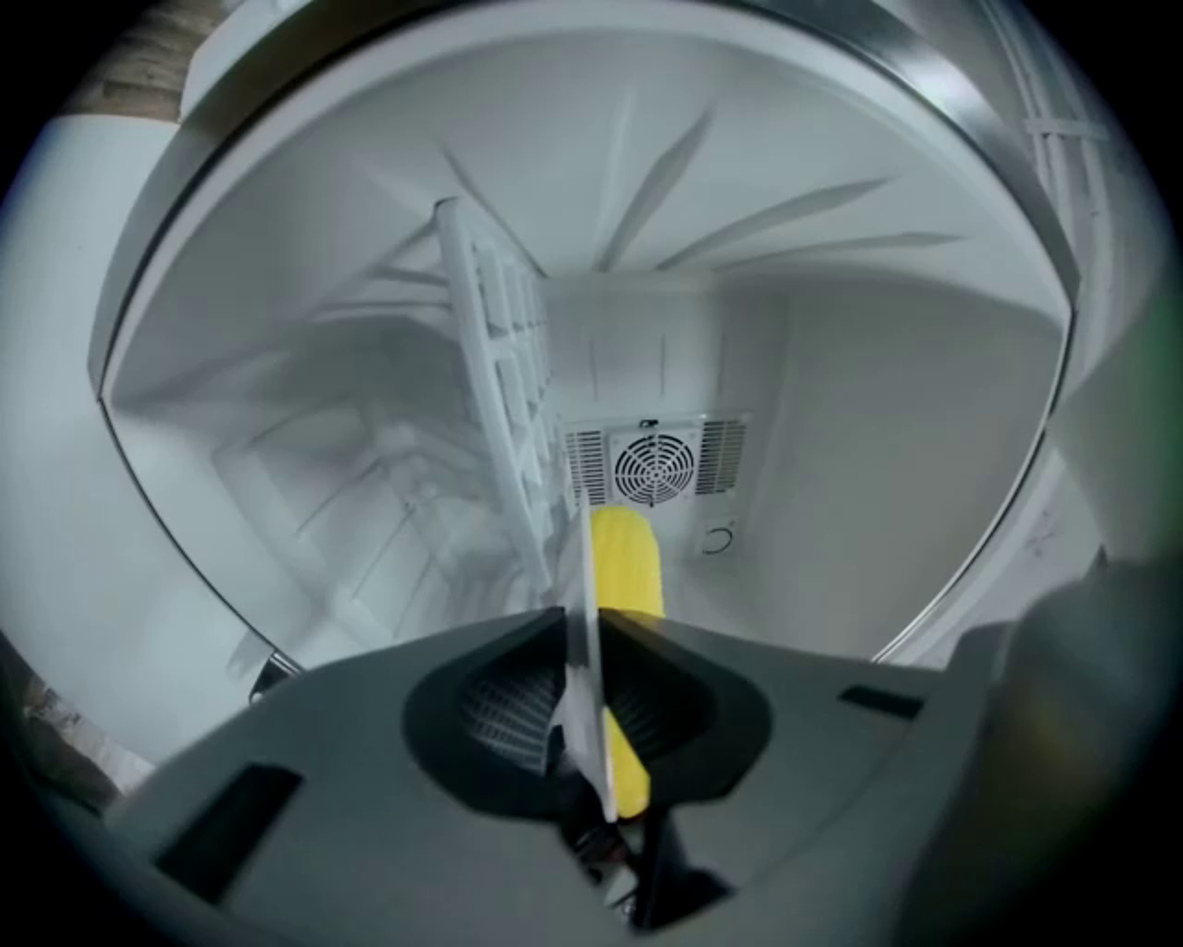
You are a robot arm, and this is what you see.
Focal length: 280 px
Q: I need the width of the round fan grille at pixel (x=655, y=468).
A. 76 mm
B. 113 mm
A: A.
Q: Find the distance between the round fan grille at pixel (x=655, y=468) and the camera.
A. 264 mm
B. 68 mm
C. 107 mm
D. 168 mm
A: A.
